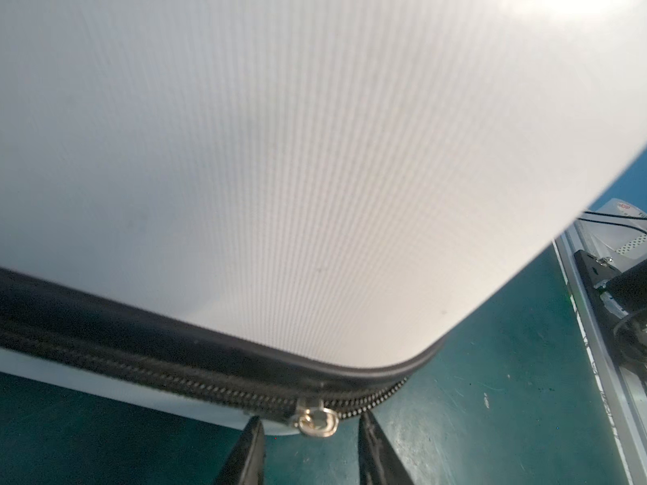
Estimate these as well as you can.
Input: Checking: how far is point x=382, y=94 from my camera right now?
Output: 47 millimeters from the camera.
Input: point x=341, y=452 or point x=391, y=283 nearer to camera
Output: The nearer one is point x=391, y=283.
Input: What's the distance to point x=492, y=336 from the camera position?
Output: That's 275 millimeters.
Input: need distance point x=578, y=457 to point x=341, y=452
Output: Around 210 millimeters, point to point.
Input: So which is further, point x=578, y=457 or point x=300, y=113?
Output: It's point x=578, y=457.
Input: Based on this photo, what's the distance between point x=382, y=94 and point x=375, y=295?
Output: Straight line: 37 millimeters.
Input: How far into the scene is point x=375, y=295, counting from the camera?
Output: It's roughly 62 millimeters from the lens.
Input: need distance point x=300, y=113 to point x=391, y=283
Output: About 36 millimeters apart.
